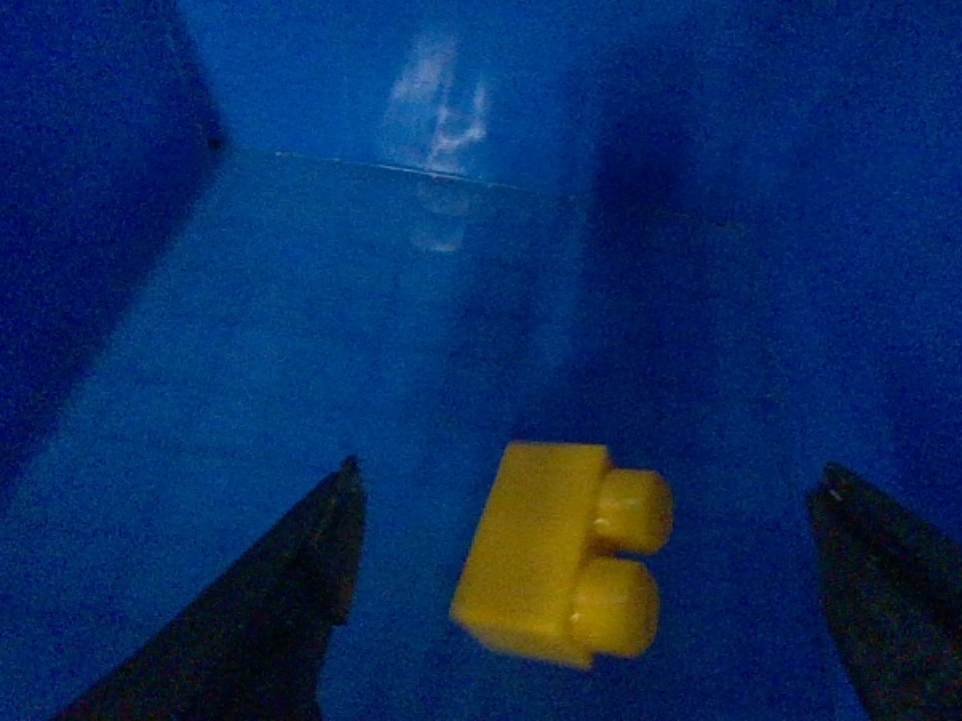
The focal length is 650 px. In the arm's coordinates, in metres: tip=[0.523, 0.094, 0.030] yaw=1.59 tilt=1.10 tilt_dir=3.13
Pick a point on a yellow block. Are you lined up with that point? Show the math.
Yellow block: pixel (560, 553)
Where the gripper would land if lowered straight down: (538, 613)
Error right in the image ≈ 0.006 m
Error up in the image ≈ 0.016 m
Image right, in the arm's axes = (cos(yaw), sin(yaw)) = (cos(1.59), sin(1.59)) = (-0.019, 1.000)
Image up, in the arm's axes = (-sin(yaw), cos(yaw)) = (-1.000, -0.019)
Move = error right * image right + error up * image up = 0.006 * (-0.019, 1.000) + 0.016 * (-1.000, -0.019) = (-0.016, 0.006) m
Target = tip + move = (0.523, 0.094) + (-0.016, 0.006) = (0.507, 0.100) m
Length of the move = sqrt((-0.016)^2 + 0.006^2) = 0.017 m
Lined up (within 0.02 m)? 0.017 < 0.02, so yes
